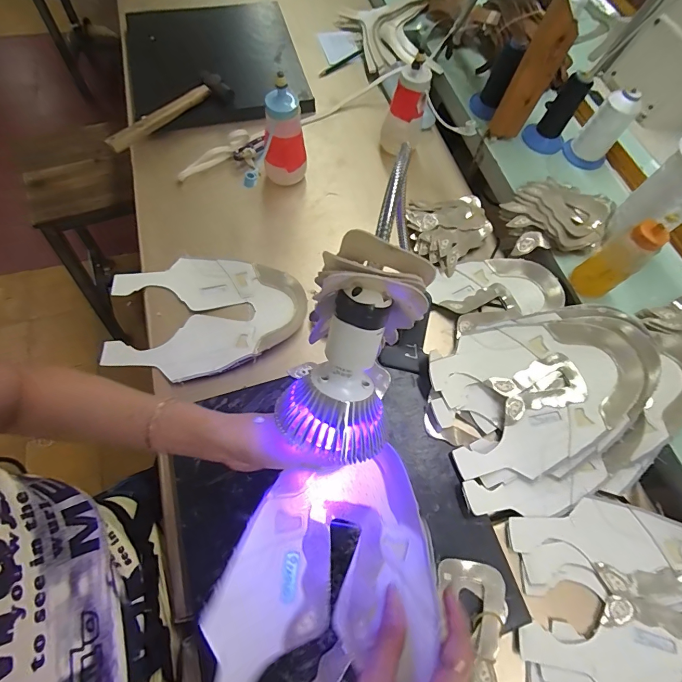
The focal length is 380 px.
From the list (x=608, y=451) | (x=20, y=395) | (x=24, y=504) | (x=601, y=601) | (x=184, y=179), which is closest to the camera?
(x=24, y=504)

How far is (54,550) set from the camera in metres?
0.230

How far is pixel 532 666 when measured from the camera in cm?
38.0

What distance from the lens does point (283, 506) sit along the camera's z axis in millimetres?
331

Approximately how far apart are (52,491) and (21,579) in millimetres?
59

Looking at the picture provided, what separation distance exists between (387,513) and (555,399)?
27.2 cm

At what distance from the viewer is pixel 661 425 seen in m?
0.458

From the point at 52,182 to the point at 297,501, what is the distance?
3.000ft

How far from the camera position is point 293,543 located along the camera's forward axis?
12.75 inches

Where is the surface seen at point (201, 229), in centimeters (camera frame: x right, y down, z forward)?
(-22.3, -17.7, 60.4)

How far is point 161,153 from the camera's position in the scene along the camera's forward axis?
1.978ft

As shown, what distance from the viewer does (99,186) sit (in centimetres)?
82.7

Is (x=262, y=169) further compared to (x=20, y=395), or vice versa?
(x=262, y=169)

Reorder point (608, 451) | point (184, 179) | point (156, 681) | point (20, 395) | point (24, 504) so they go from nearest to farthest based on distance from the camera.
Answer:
point (24, 504)
point (20, 395)
point (156, 681)
point (608, 451)
point (184, 179)

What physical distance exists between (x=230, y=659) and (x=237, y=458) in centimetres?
14.2

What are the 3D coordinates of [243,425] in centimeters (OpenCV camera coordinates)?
(-8.4, 7.2, 32.8)

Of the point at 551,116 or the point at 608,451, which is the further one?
the point at 551,116

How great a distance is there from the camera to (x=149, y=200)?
1.931ft

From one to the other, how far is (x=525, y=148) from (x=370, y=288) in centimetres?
60.9

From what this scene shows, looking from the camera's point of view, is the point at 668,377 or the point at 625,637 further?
the point at 668,377

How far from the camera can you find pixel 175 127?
24.41 inches

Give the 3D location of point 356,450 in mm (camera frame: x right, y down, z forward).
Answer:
(11, 80, 280)

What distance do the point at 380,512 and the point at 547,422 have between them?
0.255 meters
